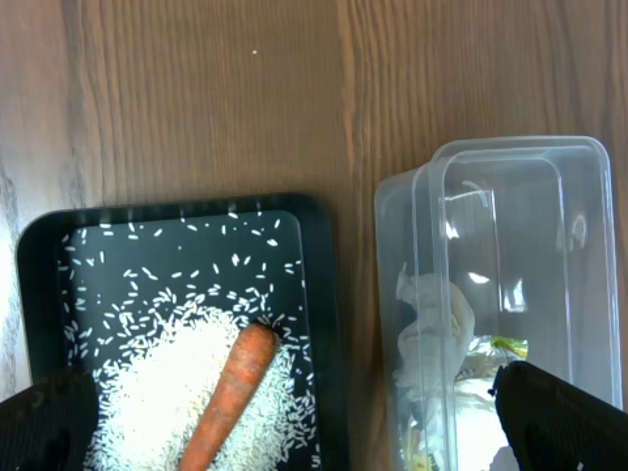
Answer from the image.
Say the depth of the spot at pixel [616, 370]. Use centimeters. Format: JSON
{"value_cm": 30}
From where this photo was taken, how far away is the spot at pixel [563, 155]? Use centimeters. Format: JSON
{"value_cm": 28}
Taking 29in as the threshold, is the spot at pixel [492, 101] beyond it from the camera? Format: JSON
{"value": false}
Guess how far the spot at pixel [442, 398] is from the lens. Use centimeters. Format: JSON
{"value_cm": 26}
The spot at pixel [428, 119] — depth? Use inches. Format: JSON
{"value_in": 14}
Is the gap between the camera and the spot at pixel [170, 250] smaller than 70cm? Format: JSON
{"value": true}
